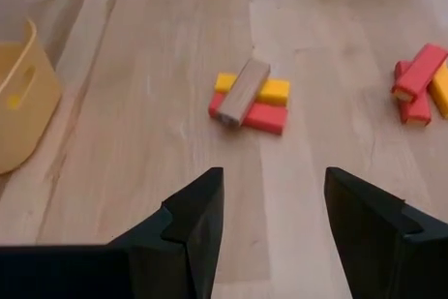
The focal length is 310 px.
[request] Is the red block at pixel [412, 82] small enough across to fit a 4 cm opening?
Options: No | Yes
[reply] Yes
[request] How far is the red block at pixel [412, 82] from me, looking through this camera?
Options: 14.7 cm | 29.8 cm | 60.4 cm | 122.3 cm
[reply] 29.8 cm
